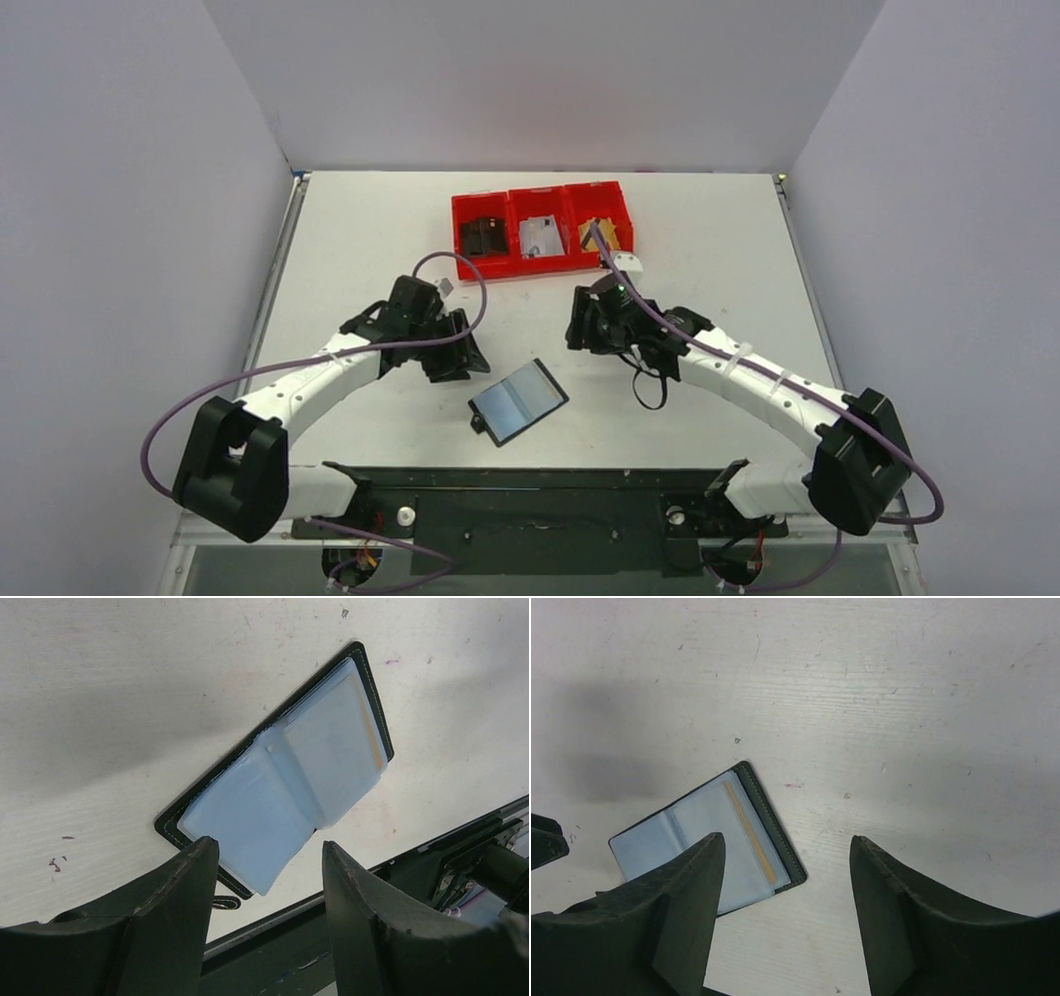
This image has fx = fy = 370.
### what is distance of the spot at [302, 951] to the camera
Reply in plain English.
The camera sees the spot at [302, 951] at a depth of 36.0 cm.

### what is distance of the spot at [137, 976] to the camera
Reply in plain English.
Along the camera's viewing axis, the spot at [137, 976] is 7.1 cm out.

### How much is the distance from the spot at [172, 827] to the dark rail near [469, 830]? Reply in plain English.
Taking depth into account, the spot at [172, 827] and the dark rail near [469, 830] are 40.9 cm apart.

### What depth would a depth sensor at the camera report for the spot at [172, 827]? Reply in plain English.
Looking through the camera, the spot at [172, 827] is about 20.5 cm away.

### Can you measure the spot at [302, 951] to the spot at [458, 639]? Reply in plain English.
The estimated distance from the spot at [458, 639] to the spot at [302, 951] is 30.1 cm.

